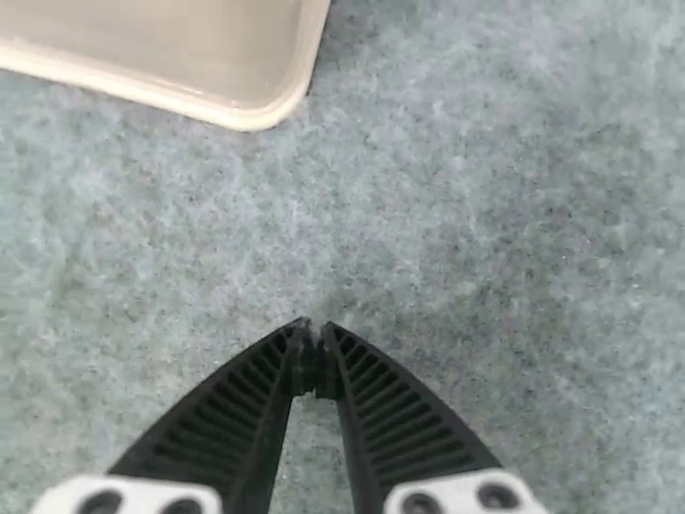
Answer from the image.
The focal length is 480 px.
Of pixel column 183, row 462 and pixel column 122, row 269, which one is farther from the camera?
Pixel column 122, row 269.
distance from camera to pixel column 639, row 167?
14.7 cm.
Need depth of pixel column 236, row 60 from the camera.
13.8 cm.
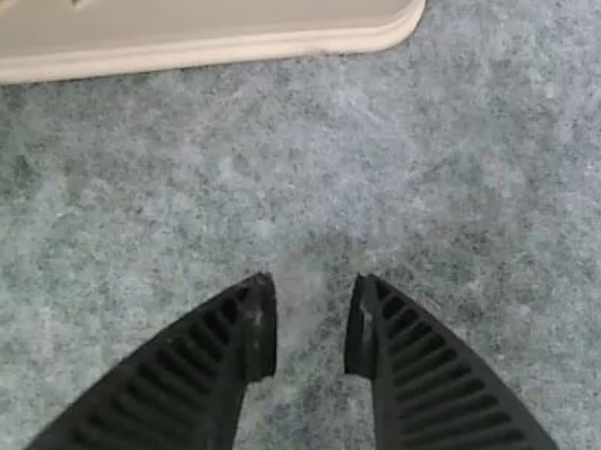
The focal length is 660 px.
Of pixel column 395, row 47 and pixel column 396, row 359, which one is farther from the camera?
Pixel column 395, row 47.
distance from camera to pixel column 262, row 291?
12.5 cm.
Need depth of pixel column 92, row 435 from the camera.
8.9 cm.
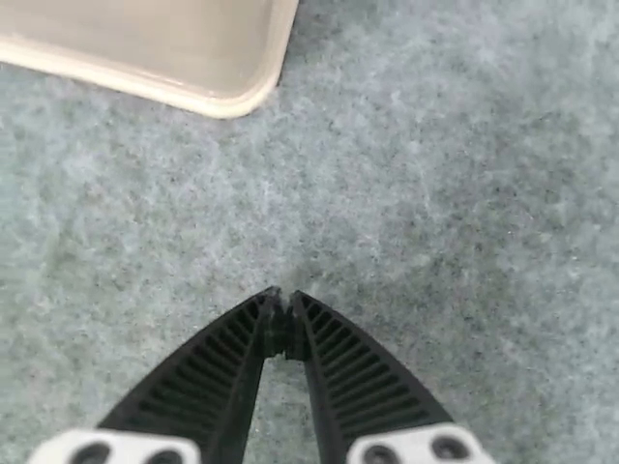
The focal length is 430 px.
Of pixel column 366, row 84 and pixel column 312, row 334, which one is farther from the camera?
Pixel column 366, row 84.
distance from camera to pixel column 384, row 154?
14.1 cm.
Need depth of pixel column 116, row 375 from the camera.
12.8 cm.
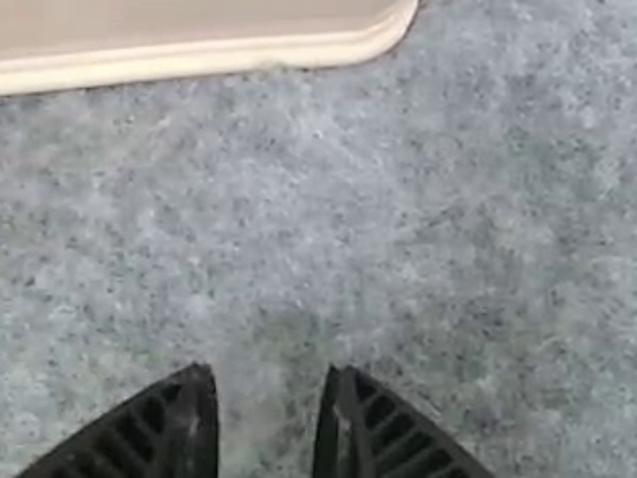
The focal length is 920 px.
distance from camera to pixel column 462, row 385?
16.3 cm.
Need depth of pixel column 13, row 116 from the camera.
15.8 cm.
